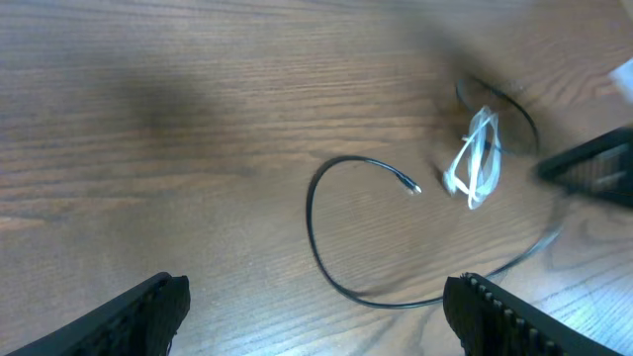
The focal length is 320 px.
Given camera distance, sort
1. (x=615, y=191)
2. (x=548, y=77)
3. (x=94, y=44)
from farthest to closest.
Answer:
(x=548, y=77), (x=94, y=44), (x=615, y=191)

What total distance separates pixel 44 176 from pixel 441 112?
44.1cm

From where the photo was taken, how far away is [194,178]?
0.305 metres

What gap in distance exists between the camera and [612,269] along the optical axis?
0.465 meters

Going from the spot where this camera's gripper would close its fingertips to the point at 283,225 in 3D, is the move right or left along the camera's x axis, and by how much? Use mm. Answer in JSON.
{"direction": "left", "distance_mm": 35}

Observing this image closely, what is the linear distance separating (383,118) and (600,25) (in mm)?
612

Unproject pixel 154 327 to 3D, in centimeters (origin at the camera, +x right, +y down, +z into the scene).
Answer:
(-4.2, 3.9, 8.2)

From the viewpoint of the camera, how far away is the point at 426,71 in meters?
0.450

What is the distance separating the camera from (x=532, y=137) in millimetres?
487

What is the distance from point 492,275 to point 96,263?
0.417 m

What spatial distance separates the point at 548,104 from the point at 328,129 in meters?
0.404

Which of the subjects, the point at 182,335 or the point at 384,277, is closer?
the point at 182,335

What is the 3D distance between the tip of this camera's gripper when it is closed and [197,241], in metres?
0.225

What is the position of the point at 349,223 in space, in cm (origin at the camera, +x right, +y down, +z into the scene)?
(3.3, 4.9, 34.6)

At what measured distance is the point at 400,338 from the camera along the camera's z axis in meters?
0.329

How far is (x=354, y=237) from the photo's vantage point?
0.343 meters

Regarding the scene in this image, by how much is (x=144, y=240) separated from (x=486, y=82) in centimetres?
49.8

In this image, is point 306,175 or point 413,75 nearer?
point 306,175

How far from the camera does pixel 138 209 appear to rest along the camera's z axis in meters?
0.282

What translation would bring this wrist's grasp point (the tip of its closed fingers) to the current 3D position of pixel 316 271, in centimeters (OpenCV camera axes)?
(-0.1, 5.9, 22.5)

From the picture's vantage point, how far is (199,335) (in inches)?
10.65

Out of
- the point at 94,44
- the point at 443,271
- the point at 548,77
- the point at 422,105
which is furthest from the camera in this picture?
the point at 548,77

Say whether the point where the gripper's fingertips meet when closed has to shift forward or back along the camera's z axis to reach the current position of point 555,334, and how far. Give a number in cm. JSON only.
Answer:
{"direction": "back", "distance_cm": 3.5}

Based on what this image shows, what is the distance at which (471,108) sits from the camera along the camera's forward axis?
1.508 feet

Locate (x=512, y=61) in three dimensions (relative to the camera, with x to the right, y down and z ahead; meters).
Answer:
(0.319, -0.192, 0.524)

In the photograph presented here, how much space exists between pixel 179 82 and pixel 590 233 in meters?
0.593

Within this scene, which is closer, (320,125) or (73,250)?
(73,250)
